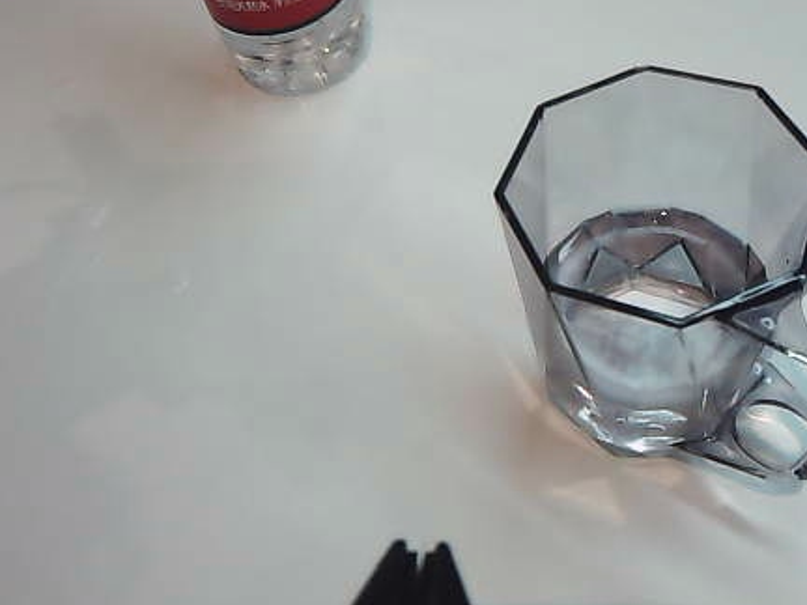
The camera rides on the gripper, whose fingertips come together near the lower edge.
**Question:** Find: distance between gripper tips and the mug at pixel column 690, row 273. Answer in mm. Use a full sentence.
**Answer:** The mug at pixel column 690, row 273 lies roughly 199 mm from the fingertips.

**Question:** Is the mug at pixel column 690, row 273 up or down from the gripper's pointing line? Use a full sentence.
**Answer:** For pointing at the mug at pixel column 690, row 273, the required vertical shift in the tool frame is down.

